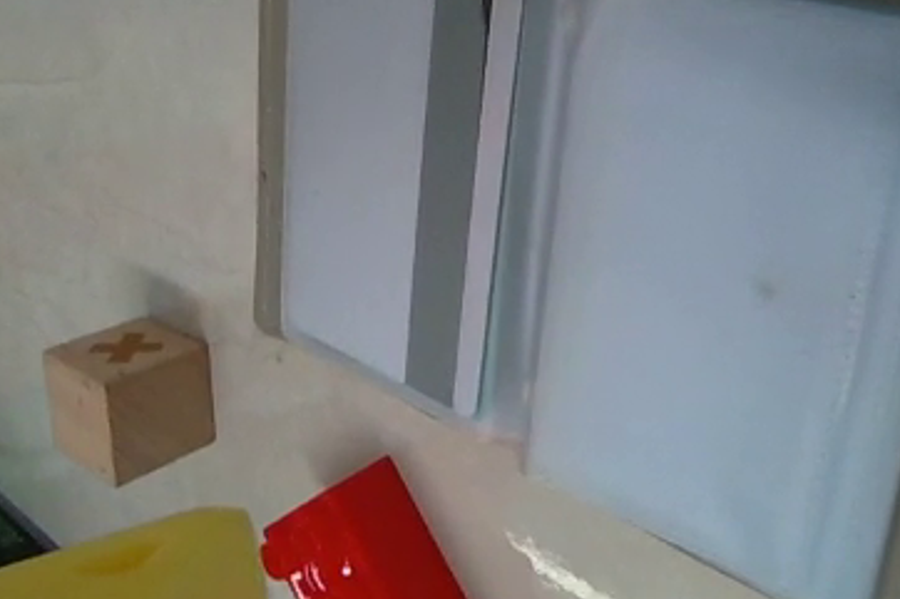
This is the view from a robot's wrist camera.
| the silver-grey card near (389,185) sideways correction | left 3.8 centimetres |
| the card holder near (786,284) left-right relation to gripper | right |
| the card holder near (786,284) ahead of fingertips along the gripper's axis | 5.5 centimetres |
| the silver-grey card near (389,185) offset from fingertips along pointing direction | 10.2 centimetres |
